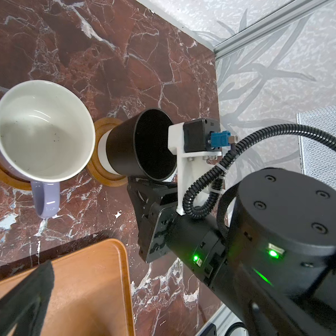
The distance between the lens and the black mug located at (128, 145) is twenty-two centimetres.
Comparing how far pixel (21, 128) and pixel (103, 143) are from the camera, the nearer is pixel (21, 128).
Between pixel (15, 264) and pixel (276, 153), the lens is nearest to pixel (15, 264).
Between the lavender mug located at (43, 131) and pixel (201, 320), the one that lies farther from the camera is pixel (201, 320).
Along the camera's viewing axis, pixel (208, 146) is nineteen centimetres out.
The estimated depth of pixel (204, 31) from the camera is fifty-eight centimetres.
